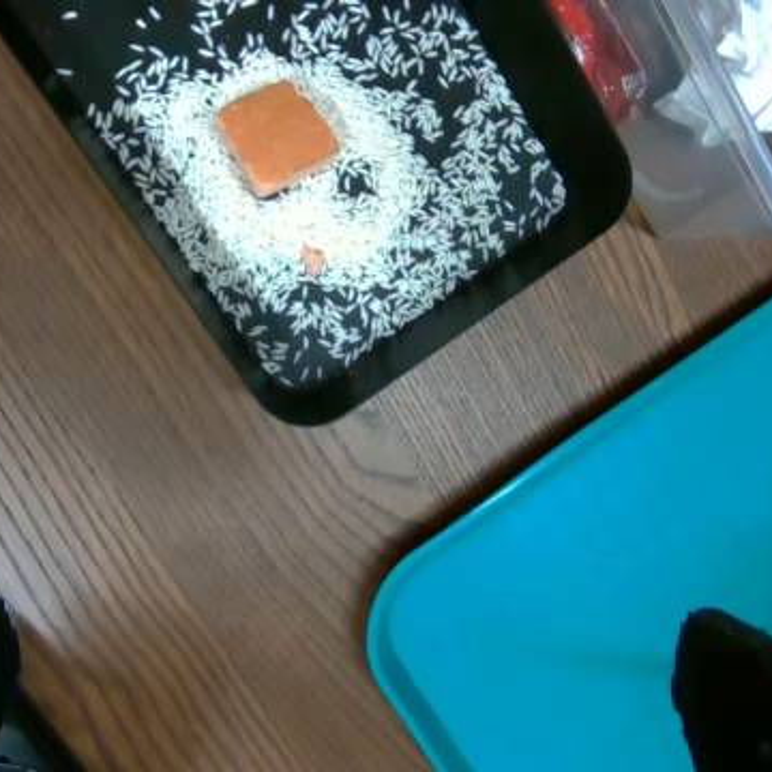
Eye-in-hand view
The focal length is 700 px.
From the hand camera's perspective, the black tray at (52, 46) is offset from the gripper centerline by 74 mm up.
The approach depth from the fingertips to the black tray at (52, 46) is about 246 mm.
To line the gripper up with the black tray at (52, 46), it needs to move 121 mm left.
